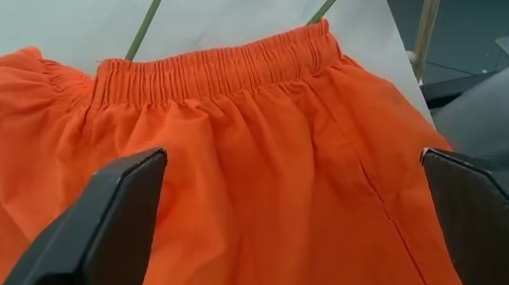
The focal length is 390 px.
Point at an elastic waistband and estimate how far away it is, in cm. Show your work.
Location: (295, 54)
Edges: (94, 90), (337, 46)
Size in the image = √((337 − 94)² + (90 − 46)²) = 247 px
Real size ≈ 15.0 cm
Distance from the camera = focal length × real size ÷ size in the image = 390 × 15.0 ÷ 247 = 23.7 cm
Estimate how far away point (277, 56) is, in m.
0.231
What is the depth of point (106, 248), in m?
0.067
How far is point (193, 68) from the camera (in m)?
0.236
